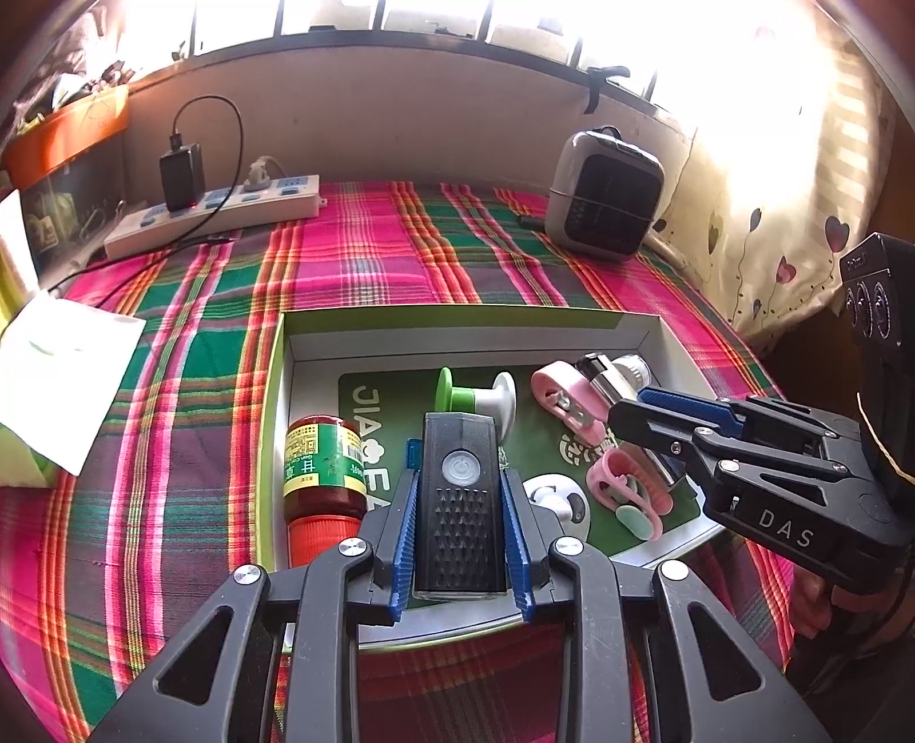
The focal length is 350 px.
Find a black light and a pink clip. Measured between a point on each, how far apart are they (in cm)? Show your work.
Black light: pixel (461, 498), depth ≈ 10.7 cm
Pink clip: pixel (564, 395), depth ≈ 17.9 cm
Offset in the image plane ≈ 6.3 cm
Depth offset = 17.9 - 10.7 = 7.2 cm
Total distance = √(offset in the image plane² + depth offset²) = √(6.3² + 7.2²) = 9.6 cm
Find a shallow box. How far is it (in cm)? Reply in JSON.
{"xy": [469, 326], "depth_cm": 18.9}
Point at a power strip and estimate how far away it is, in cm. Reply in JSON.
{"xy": [222, 219], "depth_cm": 25.7}
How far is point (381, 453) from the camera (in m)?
0.15
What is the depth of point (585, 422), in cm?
17.3
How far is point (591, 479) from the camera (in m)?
0.16
